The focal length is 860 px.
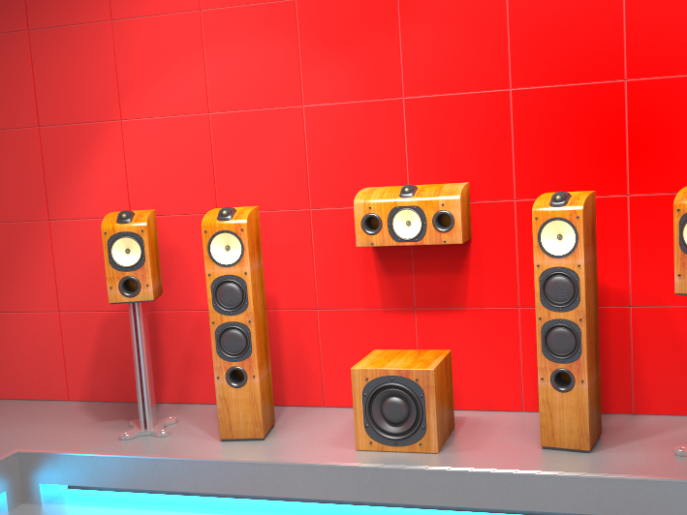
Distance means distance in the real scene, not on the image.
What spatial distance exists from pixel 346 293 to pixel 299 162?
68 centimetres

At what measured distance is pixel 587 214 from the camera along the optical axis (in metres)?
3.35

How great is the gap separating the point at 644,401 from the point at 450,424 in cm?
90

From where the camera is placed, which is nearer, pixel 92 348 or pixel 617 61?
pixel 617 61

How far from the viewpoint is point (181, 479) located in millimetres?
3722

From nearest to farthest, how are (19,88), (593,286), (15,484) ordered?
(593,286)
(15,484)
(19,88)

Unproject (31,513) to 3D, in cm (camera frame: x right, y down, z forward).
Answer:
(-139, 114, 388)

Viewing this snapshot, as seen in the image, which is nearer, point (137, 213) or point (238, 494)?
point (238, 494)

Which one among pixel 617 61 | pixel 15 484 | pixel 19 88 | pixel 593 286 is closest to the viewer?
pixel 593 286

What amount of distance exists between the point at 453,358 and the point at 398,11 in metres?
1.65

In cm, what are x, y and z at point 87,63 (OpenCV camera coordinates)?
(-131, -100, 452)

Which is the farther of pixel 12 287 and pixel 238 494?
pixel 12 287

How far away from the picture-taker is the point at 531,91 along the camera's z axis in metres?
3.82

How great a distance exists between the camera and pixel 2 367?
494cm

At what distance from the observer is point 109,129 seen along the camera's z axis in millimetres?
4526

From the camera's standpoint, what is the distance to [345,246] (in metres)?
4.19

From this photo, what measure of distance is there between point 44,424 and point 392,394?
1.91 meters

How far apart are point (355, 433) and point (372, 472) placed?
9.5 inches

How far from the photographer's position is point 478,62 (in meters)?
3.88

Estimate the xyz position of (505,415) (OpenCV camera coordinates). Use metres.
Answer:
(0.76, 0.74, 3.97)

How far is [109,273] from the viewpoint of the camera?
3958 millimetres

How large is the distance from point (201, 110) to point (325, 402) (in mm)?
1588

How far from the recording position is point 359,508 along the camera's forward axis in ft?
12.0
